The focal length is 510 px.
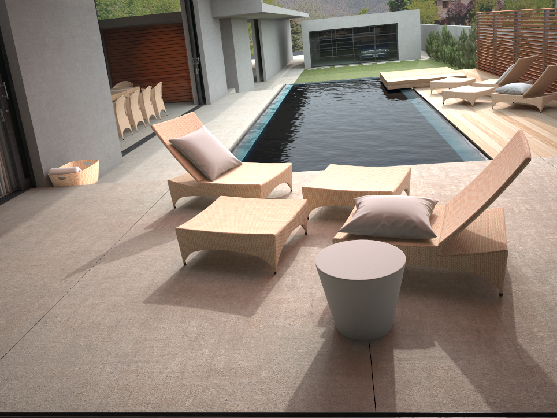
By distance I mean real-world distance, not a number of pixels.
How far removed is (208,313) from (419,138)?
5.83 m

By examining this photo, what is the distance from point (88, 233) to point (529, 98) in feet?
26.0

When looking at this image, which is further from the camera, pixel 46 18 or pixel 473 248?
pixel 46 18

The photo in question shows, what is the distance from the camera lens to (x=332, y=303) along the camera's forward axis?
271cm

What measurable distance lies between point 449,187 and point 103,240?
317cm

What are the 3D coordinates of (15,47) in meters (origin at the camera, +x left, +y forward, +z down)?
(2.97, 5.64, -1.83)

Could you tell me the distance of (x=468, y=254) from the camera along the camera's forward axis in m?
2.96

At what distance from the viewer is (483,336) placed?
8.71ft

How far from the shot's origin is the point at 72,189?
19.6ft

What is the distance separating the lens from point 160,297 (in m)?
3.36

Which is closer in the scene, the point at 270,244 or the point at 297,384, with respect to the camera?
the point at 297,384

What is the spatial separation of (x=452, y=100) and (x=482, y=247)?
8.75m

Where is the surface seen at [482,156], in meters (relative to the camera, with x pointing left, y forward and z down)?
(-2.71, 6.74, -0.70)

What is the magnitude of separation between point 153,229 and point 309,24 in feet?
88.6

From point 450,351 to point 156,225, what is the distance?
287 centimetres

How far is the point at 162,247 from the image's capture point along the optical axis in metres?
4.12

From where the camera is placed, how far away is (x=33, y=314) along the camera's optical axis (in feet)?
10.9

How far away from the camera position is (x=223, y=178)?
191 inches

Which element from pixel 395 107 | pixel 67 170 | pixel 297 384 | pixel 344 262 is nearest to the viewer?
pixel 297 384

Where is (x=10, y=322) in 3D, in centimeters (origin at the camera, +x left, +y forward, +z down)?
(166, 325, 70)

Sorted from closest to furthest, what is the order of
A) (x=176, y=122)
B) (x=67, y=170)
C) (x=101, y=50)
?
(x=176, y=122) → (x=67, y=170) → (x=101, y=50)

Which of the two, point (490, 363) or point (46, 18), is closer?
point (490, 363)

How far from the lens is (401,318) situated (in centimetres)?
288
